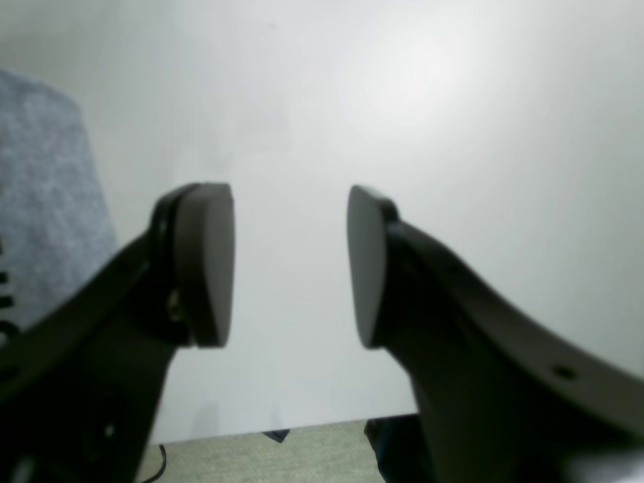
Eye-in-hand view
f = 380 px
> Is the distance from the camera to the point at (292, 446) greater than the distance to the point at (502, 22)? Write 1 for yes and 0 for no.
1
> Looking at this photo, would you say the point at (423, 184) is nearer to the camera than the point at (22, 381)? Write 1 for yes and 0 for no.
0
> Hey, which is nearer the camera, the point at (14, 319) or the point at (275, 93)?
The point at (14, 319)
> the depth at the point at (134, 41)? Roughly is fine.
Roughly 0.24 m
